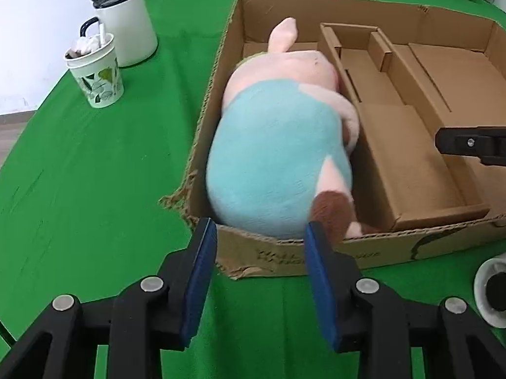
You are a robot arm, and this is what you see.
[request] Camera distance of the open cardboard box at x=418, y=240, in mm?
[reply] It's about 153mm away.
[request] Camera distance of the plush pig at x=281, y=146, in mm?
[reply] It's about 153mm away.
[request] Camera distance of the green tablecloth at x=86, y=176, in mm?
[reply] It's about 270mm away.
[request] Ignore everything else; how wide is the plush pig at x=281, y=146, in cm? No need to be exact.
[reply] Looks like 10cm.
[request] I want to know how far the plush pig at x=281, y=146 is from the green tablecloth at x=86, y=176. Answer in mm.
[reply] Best guess: 223mm.
